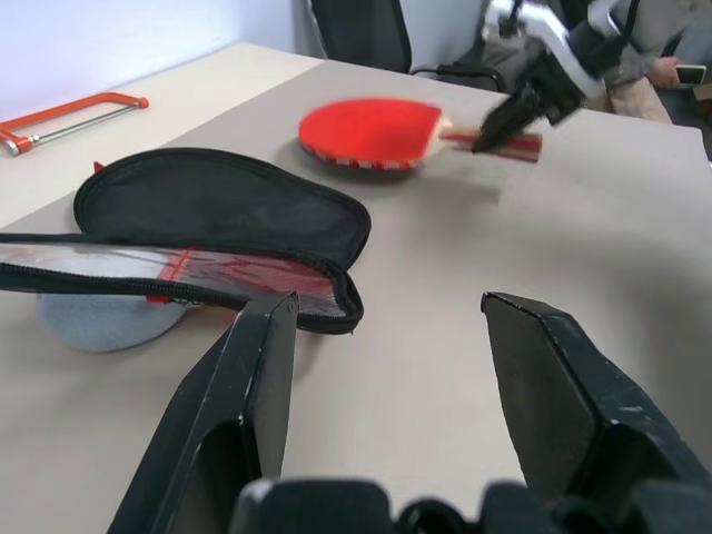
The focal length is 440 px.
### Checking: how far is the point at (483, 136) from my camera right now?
40.6 cm or so.

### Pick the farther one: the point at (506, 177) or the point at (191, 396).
My answer is the point at (506, 177).

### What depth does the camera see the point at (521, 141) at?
I'd say 41.1 cm.

